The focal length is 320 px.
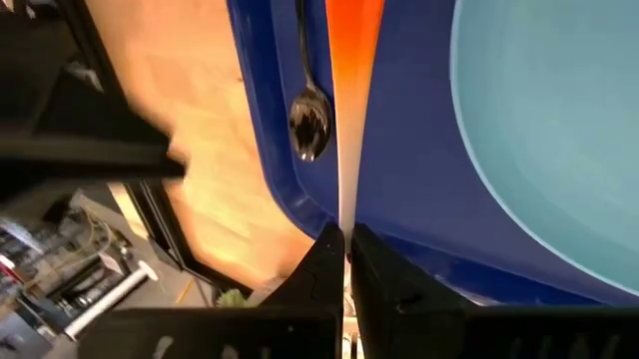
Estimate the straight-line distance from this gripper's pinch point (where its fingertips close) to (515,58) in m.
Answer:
0.128

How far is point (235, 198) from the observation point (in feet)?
1.232

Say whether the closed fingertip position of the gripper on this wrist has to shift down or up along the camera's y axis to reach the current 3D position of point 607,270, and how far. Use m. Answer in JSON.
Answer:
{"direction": "down", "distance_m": 0.026}

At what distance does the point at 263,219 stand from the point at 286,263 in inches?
2.69

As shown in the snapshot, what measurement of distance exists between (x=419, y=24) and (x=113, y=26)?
29.4 centimetres

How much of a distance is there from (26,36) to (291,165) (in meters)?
0.202

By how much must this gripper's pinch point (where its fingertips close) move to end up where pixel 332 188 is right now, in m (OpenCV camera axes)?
(0.000, -0.013, 0.178)

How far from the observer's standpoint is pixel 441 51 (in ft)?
0.597

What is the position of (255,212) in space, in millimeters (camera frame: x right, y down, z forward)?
(-77, 35, 371)

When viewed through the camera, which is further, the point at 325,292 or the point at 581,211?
the point at 581,211

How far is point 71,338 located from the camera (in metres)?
3.234

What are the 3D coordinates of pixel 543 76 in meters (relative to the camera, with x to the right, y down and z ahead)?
(0.110, -0.053, 0.159)

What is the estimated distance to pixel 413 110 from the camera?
209mm

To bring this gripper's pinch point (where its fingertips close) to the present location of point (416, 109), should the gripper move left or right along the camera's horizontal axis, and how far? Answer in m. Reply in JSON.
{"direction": "right", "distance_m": 0.051}

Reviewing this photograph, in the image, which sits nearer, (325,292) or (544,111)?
(325,292)

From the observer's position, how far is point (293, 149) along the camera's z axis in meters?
0.283

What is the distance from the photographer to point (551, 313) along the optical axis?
0.111 feet

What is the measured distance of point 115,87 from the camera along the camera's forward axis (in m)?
0.360

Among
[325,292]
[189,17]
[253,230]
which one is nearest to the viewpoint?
[325,292]

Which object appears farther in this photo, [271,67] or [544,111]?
[271,67]

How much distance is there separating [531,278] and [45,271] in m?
4.699

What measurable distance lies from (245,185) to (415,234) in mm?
185

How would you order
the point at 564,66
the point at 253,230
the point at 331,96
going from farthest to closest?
1. the point at 253,230
2. the point at 331,96
3. the point at 564,66

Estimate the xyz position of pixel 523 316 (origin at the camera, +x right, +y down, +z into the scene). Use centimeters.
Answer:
(2.1, 1.4, 3.4)

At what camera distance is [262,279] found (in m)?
0.457

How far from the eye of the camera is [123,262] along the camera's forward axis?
3.644 m

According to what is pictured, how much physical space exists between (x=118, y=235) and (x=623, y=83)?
4107mm
